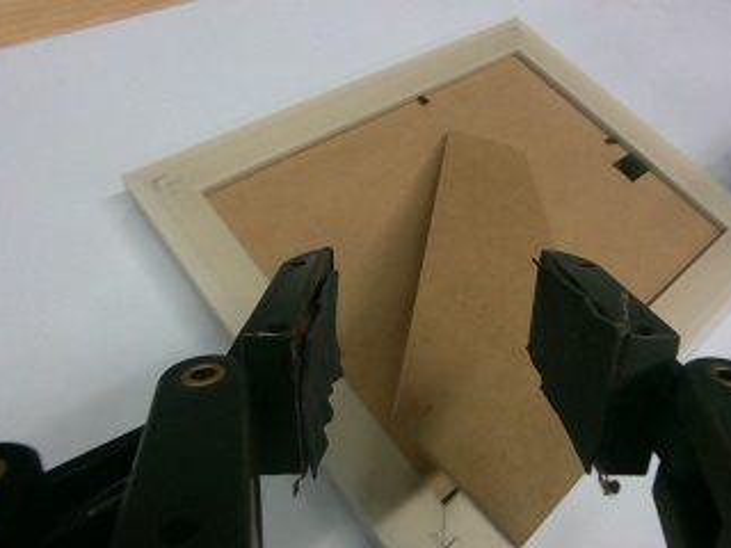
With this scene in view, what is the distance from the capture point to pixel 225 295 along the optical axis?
0.20 m

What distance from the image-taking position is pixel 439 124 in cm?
25.8

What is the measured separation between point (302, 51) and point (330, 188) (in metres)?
0.11

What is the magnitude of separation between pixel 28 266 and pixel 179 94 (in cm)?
11.4

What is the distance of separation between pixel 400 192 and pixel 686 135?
0.21m

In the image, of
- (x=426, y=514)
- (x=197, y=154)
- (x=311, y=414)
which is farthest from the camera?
(x=197, y=154)

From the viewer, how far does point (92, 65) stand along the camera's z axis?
0.27 metres

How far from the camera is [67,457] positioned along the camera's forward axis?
0.17 metres

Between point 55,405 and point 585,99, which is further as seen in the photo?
point 585,99

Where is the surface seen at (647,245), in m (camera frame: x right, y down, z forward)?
(0.139, -0.014, 0.236)

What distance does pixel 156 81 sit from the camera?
26.7cm

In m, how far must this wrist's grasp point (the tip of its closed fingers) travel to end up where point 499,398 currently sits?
0.04

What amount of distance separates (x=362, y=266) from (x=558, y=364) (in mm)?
128

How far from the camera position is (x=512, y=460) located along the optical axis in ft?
0.40

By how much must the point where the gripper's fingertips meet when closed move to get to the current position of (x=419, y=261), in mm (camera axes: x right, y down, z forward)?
(8, -13, 106)

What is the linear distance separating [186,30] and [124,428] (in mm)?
224

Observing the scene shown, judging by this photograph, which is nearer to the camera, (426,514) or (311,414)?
(311,414)

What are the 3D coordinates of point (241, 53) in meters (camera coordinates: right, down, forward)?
(-0.070, -0.126, 0.286)

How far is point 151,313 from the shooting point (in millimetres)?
203

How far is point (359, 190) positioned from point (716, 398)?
0.607ft

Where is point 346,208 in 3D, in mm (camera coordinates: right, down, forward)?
(-8, -30, 227)

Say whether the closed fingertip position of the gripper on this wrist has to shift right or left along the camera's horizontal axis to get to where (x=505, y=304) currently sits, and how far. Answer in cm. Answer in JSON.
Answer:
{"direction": "right", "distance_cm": 3.1}

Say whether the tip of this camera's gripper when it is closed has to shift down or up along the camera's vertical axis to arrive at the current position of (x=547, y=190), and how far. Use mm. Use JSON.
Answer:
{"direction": "up", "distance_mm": 49}

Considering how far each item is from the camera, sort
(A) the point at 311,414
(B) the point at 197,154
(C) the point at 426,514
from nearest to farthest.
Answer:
(A) the point at 311,414 < (C) the point at 426,514 < (B) the point at 197,154

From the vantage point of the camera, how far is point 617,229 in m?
0.24

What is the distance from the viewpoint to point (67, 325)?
0.20m

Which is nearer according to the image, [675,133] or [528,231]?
[528,231]
